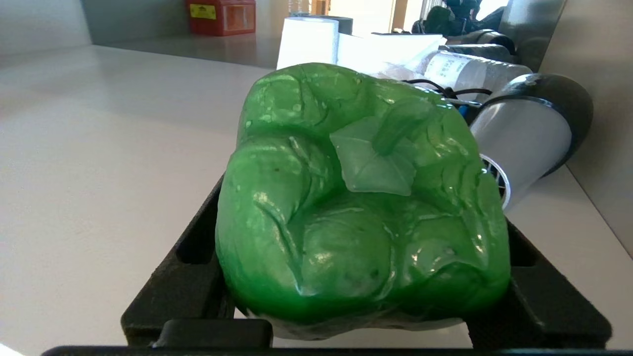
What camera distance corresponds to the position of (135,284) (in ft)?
0.63

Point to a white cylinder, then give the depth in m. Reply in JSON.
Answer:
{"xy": [524, 144], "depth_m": 0.233}

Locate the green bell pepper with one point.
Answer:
(363, 198)

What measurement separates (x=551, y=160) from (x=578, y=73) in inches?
7.41

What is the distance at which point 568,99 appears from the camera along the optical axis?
262 mm

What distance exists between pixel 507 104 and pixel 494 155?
0.07 m

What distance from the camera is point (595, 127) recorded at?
29.8 centimetres

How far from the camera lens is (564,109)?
25.4 cm

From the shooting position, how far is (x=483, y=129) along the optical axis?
0.801ft

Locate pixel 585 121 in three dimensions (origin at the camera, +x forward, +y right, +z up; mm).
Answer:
(263, 224, 48)

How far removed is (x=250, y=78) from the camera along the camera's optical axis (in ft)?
1.78

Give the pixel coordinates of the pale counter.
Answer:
(99, 149)

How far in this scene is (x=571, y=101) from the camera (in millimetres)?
262

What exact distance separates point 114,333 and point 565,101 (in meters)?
0.35

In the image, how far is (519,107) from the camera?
25.6 cm

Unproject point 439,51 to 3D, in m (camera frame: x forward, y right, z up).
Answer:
(0.481, 0.184, 0.194)
